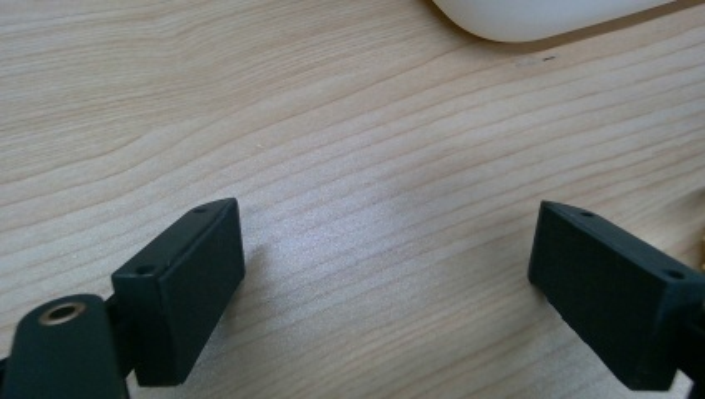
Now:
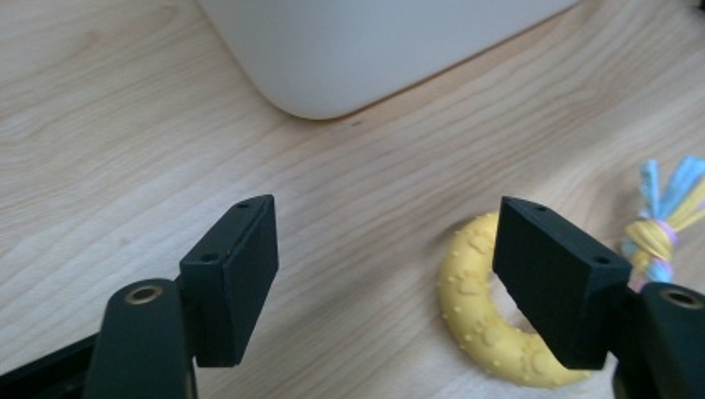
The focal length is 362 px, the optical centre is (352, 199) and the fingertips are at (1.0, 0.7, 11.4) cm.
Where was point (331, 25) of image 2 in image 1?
out of view
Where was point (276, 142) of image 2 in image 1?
[449, 66]
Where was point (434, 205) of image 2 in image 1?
[670, 160]
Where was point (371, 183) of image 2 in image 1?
[574, 124]
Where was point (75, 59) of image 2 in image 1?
out of view
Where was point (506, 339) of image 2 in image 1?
out of view
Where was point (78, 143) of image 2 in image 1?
[225, 45]
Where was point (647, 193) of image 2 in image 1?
out of view
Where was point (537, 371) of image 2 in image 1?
out of view
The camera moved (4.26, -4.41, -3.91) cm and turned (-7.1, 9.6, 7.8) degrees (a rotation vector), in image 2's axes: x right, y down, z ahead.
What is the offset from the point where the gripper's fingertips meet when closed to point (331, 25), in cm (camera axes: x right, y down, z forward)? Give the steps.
In image 1: out of view, so can't triangulate
Depth by eye ≈ 12.5 cm
Right of the camera = (x − centre x) × depth ÷ focal length = (331 − 352) × 12.5 ÷ 362 = -0.7 cm
Down from the camera = (y − centre y) × depth ÷ focal length = (25 − 199) × 12.5 ÷ 362 = -6.0 cm
From the fingertips = (right, down, depth) − fingertips = (-0.7, -6.0, 12.5) − (1.0, 0.7, 11.4) = (-1.7, -6.7, 1.1) cm
Between the fingers? no
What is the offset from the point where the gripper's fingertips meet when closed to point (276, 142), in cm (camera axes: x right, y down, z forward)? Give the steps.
In image 1: (449, 66)
Lens distortion: small
Corrected for the turn = (449, 66) rotated by (7.1, -9.6, -7.8) degrees = (368, 8)
Shift in y = 8 − 142 = -134 px
Pixels from centre = 8 − 199 = -191 px
Depth = (focal length × move down − pixels from centre × move ahead) ÷ shift = (362 × (-4.41) − (-191) × (-3.91)) ÷ (-134) = (-1596.42 − 746.81) ÷ (-134) = -2343.23 ÷ (-134) = 17.5 cm
Right of the camera = (x − centre x) × depth ÷ focal length = (276 − 352) × 17.5 ÷ 362 = -3.7 cm
Down from the camera = (y − centre y) × depth ÷ focal length = (142 − 199) × 17.5 ÷ 362 = -2.8 cm
From the fingertips = (right, down, depth) − fingertips = (-3.7, -2.8, 17.5) − (1.0, 0.7, 11.4) = (-4.7, -3.5, 6.1) cm
Between the fingers? no
